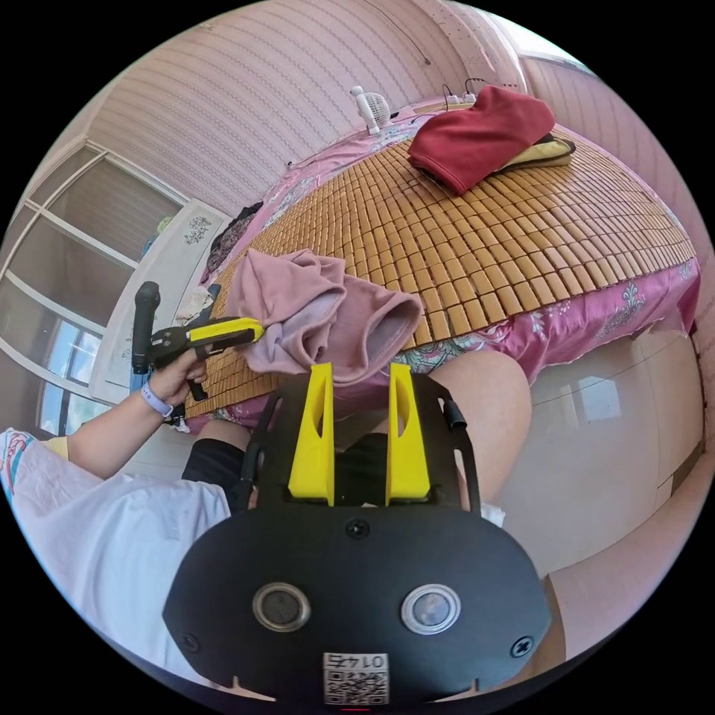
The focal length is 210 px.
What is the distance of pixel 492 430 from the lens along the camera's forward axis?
14.7 centimetres

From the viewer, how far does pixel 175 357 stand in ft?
0.685

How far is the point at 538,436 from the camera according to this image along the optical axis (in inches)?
17.90

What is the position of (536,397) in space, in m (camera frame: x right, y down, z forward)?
(0.542, 0.100, 0.489)

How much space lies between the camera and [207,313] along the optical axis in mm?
765

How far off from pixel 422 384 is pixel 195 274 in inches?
71.03

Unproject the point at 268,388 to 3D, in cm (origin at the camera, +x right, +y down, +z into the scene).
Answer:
(-17.0, 4.5, 37.3)

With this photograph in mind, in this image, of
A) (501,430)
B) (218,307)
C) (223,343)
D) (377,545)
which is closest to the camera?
(377,545)

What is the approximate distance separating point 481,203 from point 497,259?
0.135 m

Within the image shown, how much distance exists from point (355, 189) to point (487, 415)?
2.055 feet

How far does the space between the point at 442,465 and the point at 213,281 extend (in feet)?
4.677

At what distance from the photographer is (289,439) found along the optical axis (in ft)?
0.241

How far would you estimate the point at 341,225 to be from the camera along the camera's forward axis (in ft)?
1.410

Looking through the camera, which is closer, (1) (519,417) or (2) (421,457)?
(2) (421,457)

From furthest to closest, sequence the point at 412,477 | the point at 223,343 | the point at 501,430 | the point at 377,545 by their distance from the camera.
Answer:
the point at 223,343 > the point at 501,430 > the point at 412,477 > the point at 377,545

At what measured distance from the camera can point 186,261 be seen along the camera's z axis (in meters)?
1.144

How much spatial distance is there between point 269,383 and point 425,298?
1.008ft

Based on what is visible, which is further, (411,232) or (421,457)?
(411,232)

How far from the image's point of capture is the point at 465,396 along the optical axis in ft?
0.566

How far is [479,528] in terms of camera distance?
0.040 metres

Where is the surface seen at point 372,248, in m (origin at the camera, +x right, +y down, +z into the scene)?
(0.025, -0.207, 0.339)

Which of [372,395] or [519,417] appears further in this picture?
[372,395]

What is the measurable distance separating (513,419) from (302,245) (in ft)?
1.969
